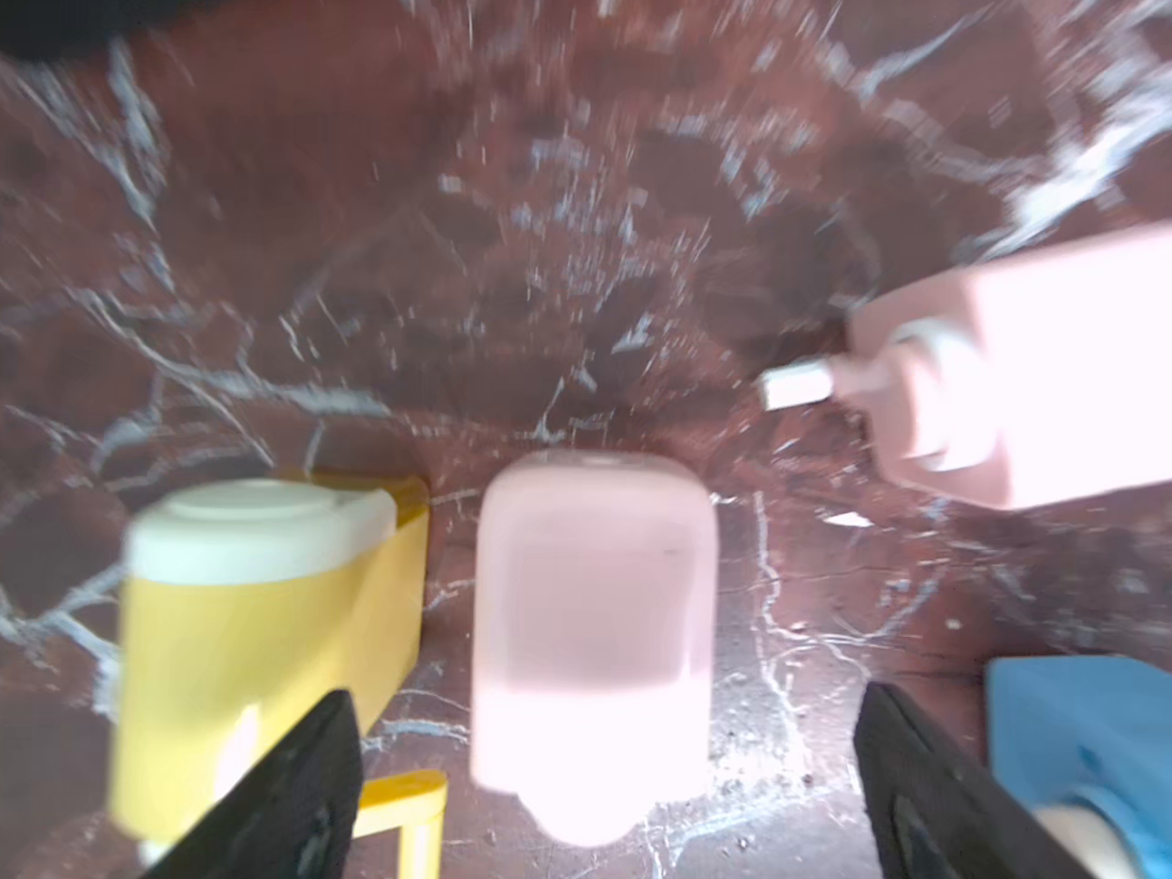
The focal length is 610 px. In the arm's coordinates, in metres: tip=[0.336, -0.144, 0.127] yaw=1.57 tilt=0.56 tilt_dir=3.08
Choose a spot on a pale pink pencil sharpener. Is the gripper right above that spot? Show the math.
Pale pink pencil sharpener: pixel (596, 525)
Where the gripper would land: (605, 636)
Offset right in the image ≈ -0.002 m
Offset up in the image ≈ 0.021 m
Image right, in the arm's axes = (cos(yaw), sin(yaw)) = (cos(1.57), sin(1.57)) = (0.001, 1.000)
Image up, in the arm's axes = (-sin(yaw), cos(yaw)) = (-1.000, 0.001)
Move = offset right · image right + offset up · image up = -0.002 · (0.001, 1.000) + 0.021 · (-1.000, 0.001) = (-0.021, -0.002) m
New position = tip + move = (0.336, -0.144) + (-0.021, -0.002) = (0.315, -0.146) m
Distance to move = √((-0.021)² + (-0.002)²) = 0.021 m
Lined up (within 0.02 m)? 0.021 ≥ 0.02, so no
